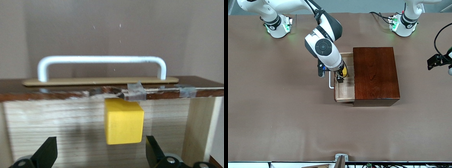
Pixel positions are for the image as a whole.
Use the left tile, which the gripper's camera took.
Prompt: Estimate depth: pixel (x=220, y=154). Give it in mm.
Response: Pixel (x=220, y=154) sits about 473 mm away.

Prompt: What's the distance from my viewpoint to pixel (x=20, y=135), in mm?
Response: I'd say 232 mm.

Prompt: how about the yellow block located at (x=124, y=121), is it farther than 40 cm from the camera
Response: no

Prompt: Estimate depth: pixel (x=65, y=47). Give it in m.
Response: Its depth is about 0.32 m.

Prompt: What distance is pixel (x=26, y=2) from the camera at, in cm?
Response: Looks like 29 cm.

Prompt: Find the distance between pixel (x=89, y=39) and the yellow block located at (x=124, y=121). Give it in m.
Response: Estimated: 0.20 m.

